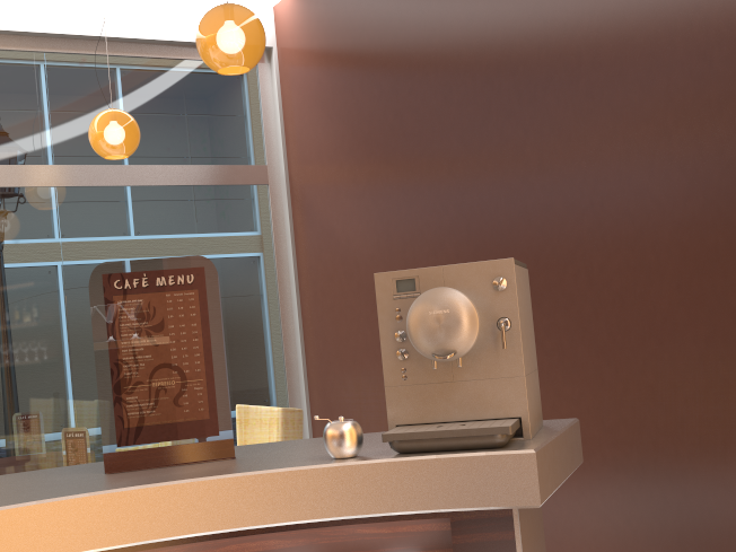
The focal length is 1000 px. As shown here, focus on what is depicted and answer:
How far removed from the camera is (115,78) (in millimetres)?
6848

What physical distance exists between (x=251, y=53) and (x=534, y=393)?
104 inches

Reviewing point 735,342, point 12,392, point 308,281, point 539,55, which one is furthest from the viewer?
point 308,281

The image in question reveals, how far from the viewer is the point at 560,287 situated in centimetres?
462

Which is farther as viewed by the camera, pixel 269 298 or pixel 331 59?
pixel 269 298

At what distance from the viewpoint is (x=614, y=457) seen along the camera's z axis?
4.30 metres

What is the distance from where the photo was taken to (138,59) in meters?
6.94

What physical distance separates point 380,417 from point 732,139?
11.3 feet

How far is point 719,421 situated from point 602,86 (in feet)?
4.84

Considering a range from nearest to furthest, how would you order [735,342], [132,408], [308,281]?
[132,408] → [735,342] → [308,281]

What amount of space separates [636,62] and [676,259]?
794 mm

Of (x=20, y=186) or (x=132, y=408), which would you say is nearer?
(x=132, y=408)

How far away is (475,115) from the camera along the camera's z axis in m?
5.24

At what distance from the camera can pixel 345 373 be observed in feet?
22.1

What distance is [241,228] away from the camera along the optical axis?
7.20 meters

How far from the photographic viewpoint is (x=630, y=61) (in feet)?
13.1

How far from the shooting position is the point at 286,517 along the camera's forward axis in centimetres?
175

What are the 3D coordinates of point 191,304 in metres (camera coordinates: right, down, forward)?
(-0.36, 0.06, 2.00)

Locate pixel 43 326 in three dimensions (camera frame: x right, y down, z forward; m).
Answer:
(-2.11, 0.33, 6.43)

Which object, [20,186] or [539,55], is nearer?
[539,55]

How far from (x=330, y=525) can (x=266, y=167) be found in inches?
225

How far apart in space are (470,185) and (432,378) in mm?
3512

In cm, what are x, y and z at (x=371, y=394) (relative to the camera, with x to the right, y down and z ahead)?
(2, 77, 645)
